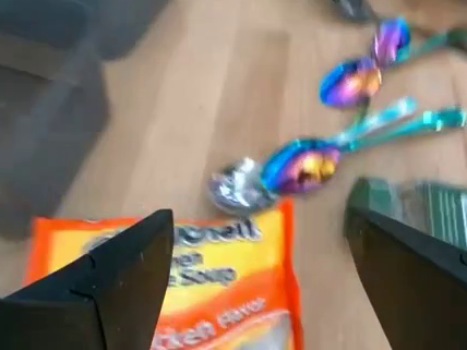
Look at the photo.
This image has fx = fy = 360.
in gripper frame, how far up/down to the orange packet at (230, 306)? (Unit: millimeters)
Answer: 65 millimeters down
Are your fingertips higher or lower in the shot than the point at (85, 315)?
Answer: higher
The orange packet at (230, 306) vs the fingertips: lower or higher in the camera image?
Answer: lower
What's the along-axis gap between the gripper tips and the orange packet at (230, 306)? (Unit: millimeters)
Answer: around 33 millimeters
